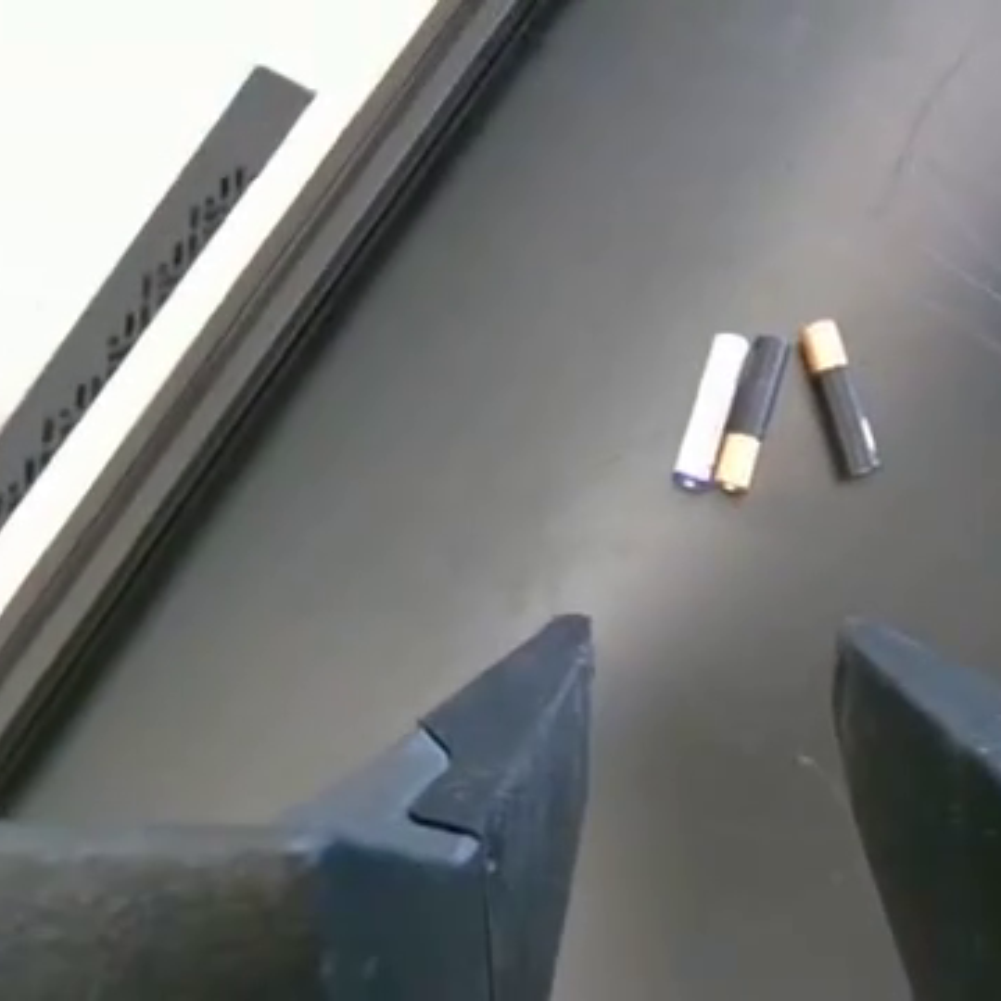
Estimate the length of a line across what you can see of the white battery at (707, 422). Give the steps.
True span: about 4.7 cm
Opposite edges: (689, 487), (732, 334)
Span in the image = sqrt((732 - 689)^2 + (487 - 334)^2) = 159 px
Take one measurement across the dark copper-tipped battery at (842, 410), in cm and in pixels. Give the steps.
True span: about 4.4 cm
Opposite edges: (814, 322), (863, 473)
Span in the image = sqrt((863 - 814)^2 + (473 - 322)^2) = 159 px
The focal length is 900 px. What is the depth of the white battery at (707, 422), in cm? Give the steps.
Distance = focal length * true span / span in the image = 900 * 4.7 / 159 = 26.6 cm
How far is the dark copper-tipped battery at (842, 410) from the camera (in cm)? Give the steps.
Distance = focal length * true span / span in the image = 900 * 4.4 / 159 = 24.9 cm
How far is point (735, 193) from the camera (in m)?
0.27
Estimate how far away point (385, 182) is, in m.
0.26
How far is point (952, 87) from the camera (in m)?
0.27
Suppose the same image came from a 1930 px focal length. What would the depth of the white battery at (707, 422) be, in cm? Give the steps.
Distance = focal length * true span / span in the image = 1930 * 4.7 / 159 = 57.1 cm
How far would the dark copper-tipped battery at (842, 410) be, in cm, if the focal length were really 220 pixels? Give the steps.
Distance = focal length * true span / span in the image = 220 * 4.4 / 159 = 6.1 cm
